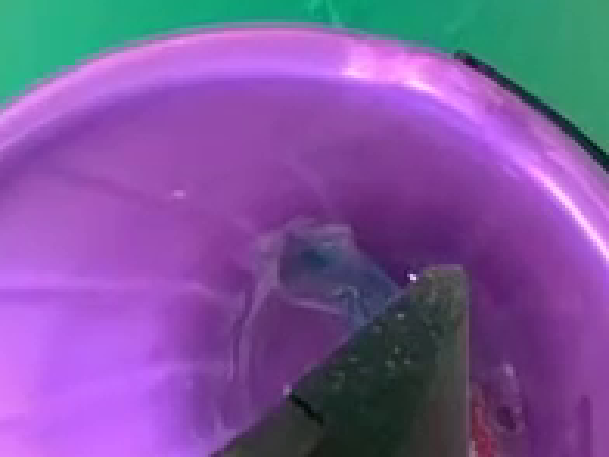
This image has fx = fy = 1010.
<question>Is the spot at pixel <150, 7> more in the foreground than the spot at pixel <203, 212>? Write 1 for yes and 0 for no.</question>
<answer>0</answer>
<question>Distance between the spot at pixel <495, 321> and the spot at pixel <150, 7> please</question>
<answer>Approx. 149 mm.</answer>
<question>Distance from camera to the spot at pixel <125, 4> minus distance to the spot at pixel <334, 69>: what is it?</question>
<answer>Approx. 152 mm.</answer>
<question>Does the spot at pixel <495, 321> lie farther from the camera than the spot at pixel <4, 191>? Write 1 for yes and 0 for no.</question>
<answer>1</answer>
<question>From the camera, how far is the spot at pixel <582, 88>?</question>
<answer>Approx. 303 mm.</answer>
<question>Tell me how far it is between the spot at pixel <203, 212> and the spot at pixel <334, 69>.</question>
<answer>Approx. 97 mm.</answer>
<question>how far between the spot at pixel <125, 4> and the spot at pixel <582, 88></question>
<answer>Approx. 149 mm.</answer>
